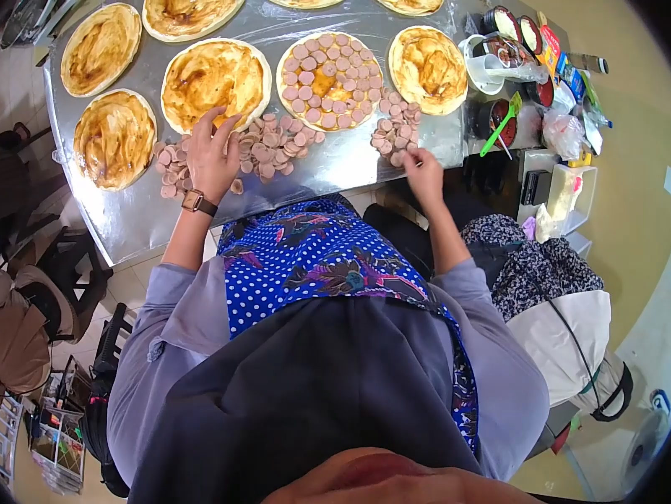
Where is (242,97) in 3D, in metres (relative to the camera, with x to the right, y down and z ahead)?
(-0.161, -0.275, 0.376)

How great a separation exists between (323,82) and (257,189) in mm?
246

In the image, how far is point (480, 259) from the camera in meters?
0.586

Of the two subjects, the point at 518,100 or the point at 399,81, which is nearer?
the point at 399,81

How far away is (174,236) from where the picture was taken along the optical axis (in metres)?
0.328

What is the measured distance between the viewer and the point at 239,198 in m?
0.476

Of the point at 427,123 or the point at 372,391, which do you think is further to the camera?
the point at 427,123

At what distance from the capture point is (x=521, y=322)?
19.08 inches

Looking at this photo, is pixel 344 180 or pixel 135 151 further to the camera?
pixel 344 180

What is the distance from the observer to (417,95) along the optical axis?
17.38 inches

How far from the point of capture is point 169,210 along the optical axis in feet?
1.446

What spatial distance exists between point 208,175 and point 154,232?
243mm

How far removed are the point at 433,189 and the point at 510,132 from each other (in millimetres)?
427

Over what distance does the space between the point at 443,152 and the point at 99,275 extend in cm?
182.2

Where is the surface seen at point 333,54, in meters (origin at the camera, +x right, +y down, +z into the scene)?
(0.003, -0.361, 0.369)

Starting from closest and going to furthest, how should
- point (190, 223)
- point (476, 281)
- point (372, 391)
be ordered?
point (372, 391)
point (190, 223)
point (476, 281)

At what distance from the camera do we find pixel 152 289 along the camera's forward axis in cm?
31.2

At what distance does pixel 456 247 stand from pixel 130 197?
0.643 meters

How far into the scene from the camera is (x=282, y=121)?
428 millimetres

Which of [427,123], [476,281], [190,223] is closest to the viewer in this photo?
[190,223]

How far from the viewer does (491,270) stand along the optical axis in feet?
1.943

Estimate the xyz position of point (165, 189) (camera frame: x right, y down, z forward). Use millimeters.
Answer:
(-331, -122, 411)

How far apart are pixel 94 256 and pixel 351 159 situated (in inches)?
56.79
